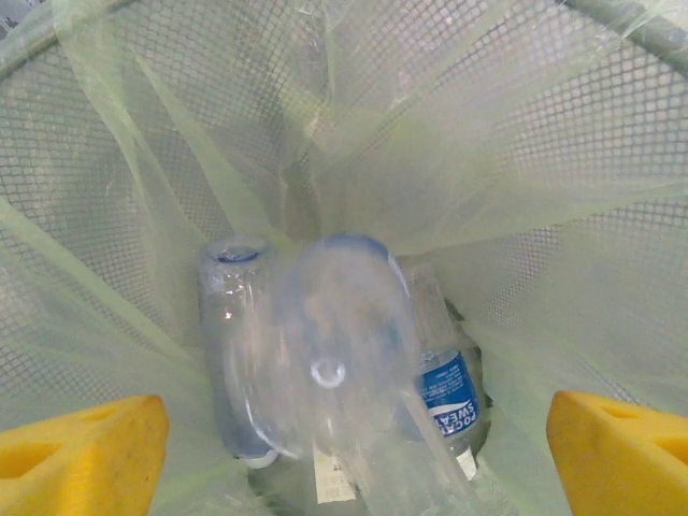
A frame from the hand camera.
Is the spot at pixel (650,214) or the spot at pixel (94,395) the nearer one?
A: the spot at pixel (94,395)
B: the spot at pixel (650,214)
B
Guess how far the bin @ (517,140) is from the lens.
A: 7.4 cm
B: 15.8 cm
B
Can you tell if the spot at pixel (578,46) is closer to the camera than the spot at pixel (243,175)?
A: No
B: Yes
B
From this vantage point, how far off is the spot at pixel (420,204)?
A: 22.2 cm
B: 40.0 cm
A
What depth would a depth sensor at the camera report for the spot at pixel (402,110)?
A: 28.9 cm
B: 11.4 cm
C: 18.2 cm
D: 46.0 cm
C
